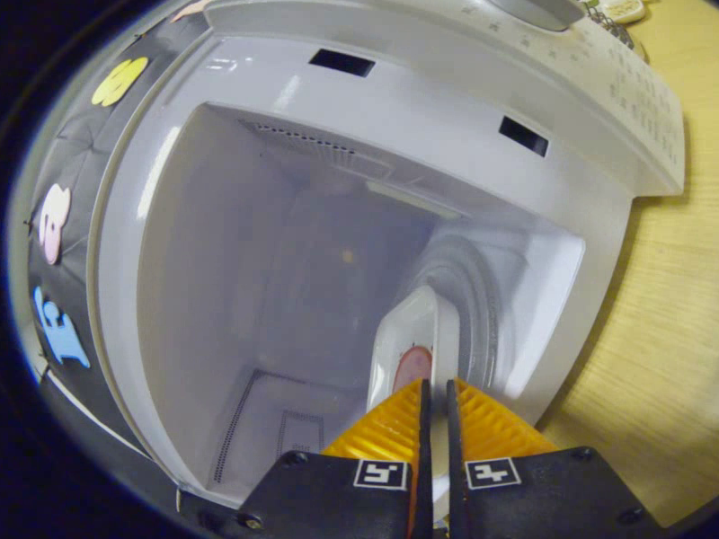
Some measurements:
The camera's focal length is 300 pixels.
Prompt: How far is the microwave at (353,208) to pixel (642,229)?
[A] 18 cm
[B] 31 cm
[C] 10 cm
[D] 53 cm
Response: [B] 31 cm

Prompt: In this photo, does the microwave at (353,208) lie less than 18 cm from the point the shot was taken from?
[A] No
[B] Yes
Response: [A] No

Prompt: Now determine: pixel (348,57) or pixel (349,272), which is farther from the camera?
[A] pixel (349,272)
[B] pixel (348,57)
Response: [A] pixel (349,272)

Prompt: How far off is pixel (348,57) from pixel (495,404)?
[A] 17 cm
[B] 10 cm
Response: [A] 17 cm

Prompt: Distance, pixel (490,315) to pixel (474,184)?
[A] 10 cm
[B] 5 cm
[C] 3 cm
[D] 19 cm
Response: [A] 10 cm

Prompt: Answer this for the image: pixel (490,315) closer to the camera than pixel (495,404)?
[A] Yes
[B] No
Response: [B] No

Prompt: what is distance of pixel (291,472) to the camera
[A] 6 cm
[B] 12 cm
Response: [A] 6 cm

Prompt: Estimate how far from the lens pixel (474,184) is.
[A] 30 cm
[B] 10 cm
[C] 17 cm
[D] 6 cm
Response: [B] 10 cm

